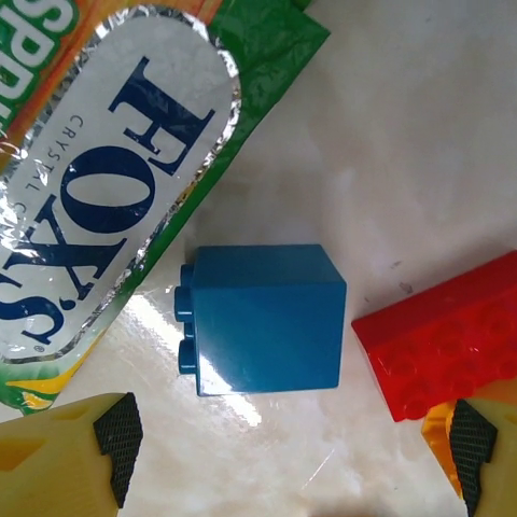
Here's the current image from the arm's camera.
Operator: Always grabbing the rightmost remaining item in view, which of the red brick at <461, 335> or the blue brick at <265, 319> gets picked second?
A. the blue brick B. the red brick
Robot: A. the blue brick
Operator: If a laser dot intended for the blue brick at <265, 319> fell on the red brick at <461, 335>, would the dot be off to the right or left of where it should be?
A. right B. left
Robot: A. right
